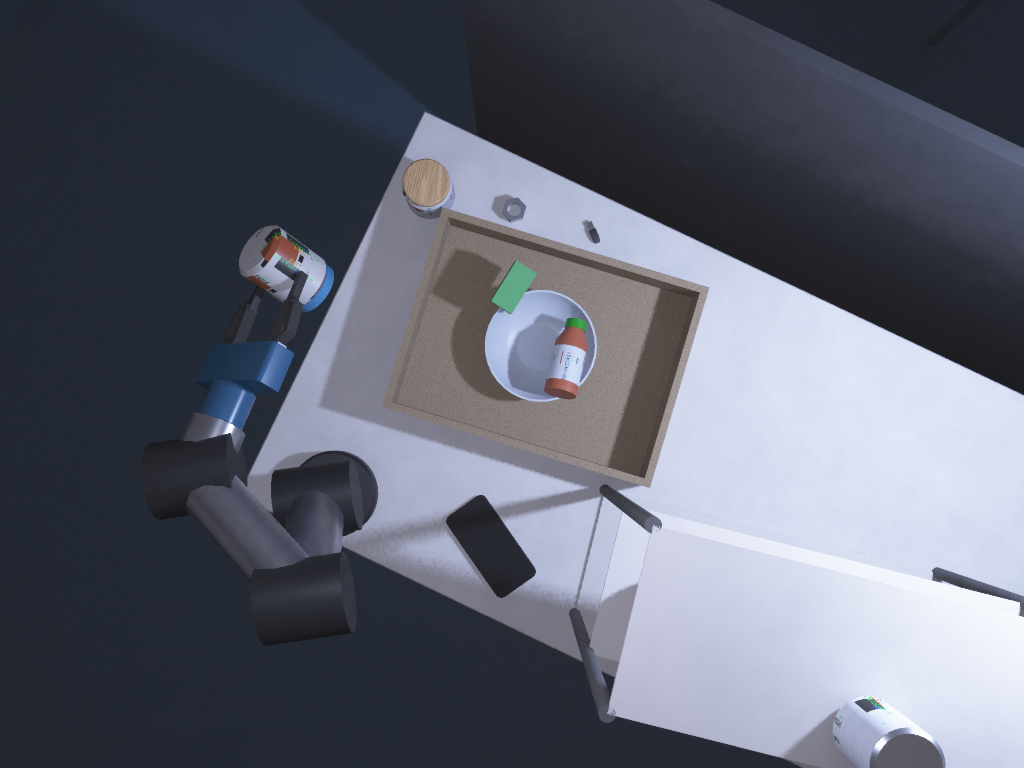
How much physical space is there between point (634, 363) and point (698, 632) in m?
0.65

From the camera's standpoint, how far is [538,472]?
168.2 cm

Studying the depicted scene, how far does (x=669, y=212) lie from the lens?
2.29 metres

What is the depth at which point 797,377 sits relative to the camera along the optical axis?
168.6 cm

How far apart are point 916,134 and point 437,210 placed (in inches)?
25.96

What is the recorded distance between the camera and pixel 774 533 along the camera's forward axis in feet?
5.49

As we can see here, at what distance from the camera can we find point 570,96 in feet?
6.05

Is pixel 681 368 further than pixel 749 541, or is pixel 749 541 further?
pixel 681 368

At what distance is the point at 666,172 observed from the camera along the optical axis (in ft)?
6.61

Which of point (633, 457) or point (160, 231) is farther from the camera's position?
point (160, 231)

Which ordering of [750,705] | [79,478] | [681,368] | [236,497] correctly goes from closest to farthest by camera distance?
[750,705] < [236,497] < [681,368] < [79,478]

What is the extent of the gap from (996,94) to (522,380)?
1.54 m

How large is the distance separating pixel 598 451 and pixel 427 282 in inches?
14.04

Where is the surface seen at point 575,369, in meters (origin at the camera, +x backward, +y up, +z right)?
(-1.601, 0.021, 0.090)

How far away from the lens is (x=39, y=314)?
2535 mm

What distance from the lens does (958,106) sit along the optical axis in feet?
8.37

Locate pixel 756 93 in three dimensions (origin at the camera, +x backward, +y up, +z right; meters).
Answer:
(-1.464, 0.377, 0.318)

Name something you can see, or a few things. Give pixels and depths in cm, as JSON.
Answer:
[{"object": "phone", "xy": [491, 546], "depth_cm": 167.0}, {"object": "jar", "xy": [428, 188], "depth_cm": 160.0}]
